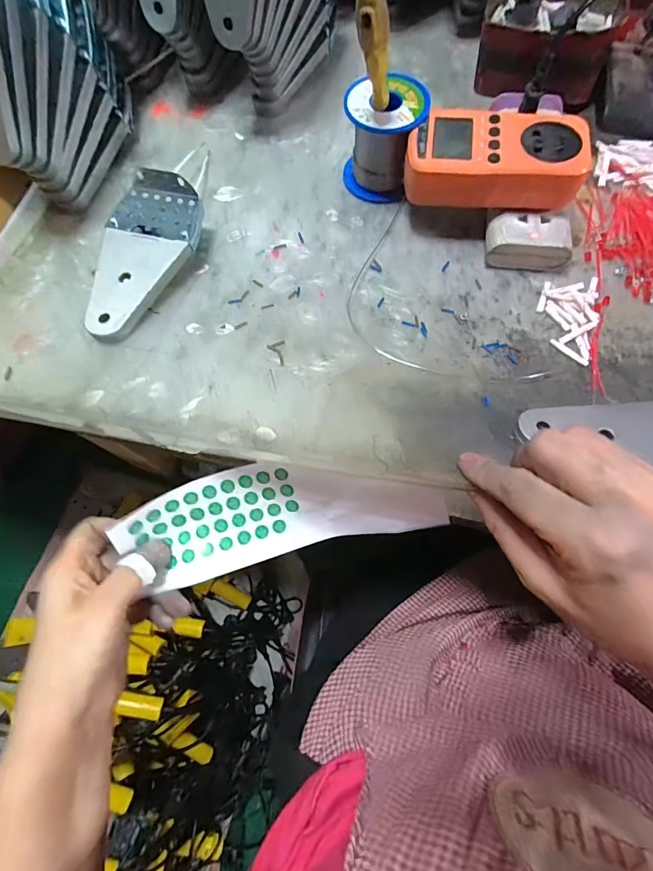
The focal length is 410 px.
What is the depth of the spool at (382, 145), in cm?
34.7
